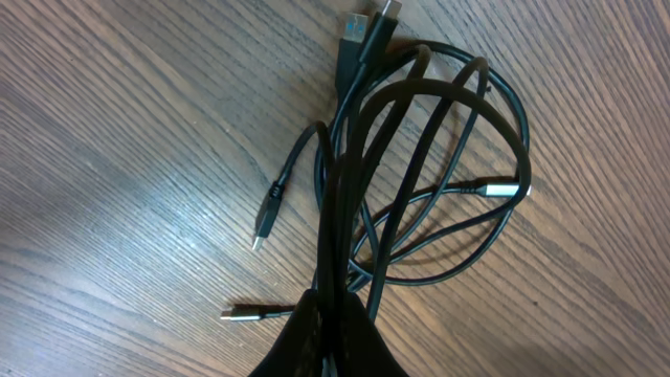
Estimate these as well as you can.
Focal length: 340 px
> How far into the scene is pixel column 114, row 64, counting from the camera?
186 mm
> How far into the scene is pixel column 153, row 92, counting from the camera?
193 mm
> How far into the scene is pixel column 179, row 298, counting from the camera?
254 mm
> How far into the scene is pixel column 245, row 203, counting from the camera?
223 mm
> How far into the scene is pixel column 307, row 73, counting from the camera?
191 mm
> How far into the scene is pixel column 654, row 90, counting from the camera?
198 mm
